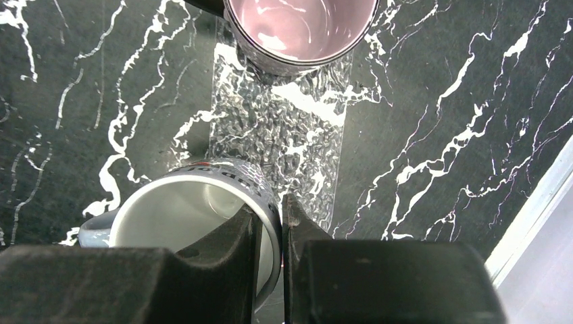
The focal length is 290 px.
What's the z-distance of the spot at pixel (283, 35) from the camera? Give it in inches. Answer: roughly 9.7in
Between the spot at pixel (215, 140) and the spot at pixel (284, 128), what's the distance? Give it in inches. Answer: roughly 2.4in
Depth estimate for the spot at pixel (73, 159), please. Give it in inches. Answer: roughly 9.7in
Give the depth of the spot at pixel (284, 128) relative to the camera. Give it in inches. Answer: roughly 10.3in
how far away is the spot at pixel (215, 140) from the camera in this shot
Give it in inches. Answer: roughly 10.1in
Could you estimate how far the spot at pixel (416, 76) is from the camera? Give it in inches. Answer: roughly 10.6in
